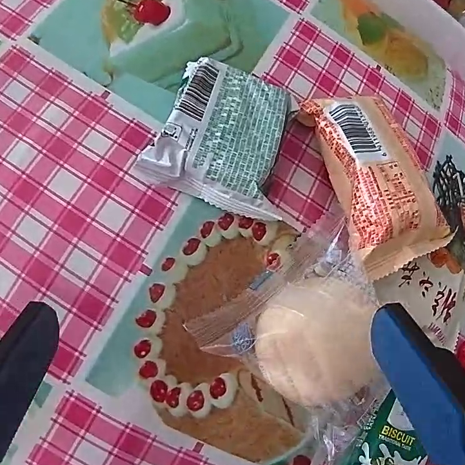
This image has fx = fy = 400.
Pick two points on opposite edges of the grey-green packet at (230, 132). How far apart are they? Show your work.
Real size ≈ 6.6 cm
Endpoints: (205, 201), (253, 74)
Size in the image = √((253 − 205)² + (201 − 74)²) = 136 px
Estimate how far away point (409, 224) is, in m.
0.17
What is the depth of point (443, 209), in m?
0.23
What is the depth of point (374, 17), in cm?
25.3
